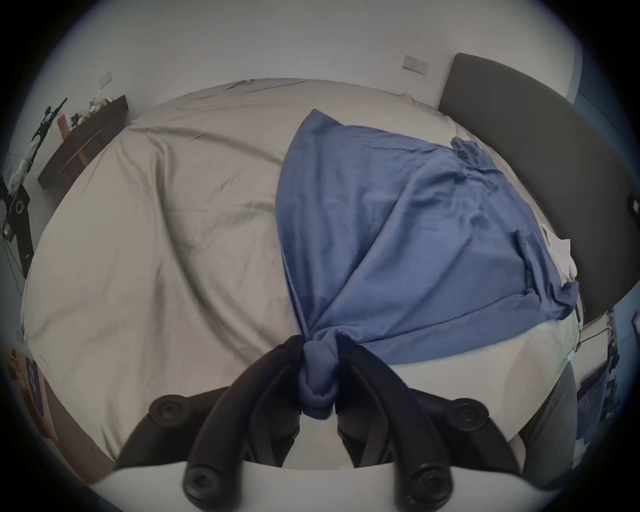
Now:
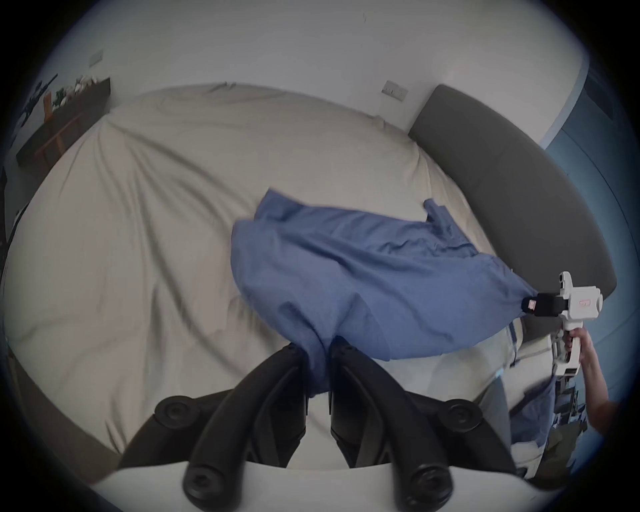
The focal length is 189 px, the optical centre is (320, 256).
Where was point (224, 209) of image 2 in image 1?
[252, 172]
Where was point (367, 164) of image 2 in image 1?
[407, 130]
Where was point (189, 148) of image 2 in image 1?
[212, 129]
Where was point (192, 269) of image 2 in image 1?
[210, 236]
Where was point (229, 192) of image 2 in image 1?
[257, 156]
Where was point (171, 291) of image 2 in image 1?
[182, 264]
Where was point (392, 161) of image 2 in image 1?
[431, 129]
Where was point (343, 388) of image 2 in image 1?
on the gripper
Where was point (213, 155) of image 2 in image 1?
[237, 130]
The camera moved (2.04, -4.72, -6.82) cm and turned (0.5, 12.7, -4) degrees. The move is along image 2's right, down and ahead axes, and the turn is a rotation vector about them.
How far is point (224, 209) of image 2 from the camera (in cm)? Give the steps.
In image 1: (252, 172)
Lens distortion: too large to triangulate
Depth by eye ≈ 28.3 cm
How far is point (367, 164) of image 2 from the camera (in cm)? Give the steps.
In image 1: (407, 130)
Lens distortion: too large to triangulate
Depth by eye ≈ 53.2 cm
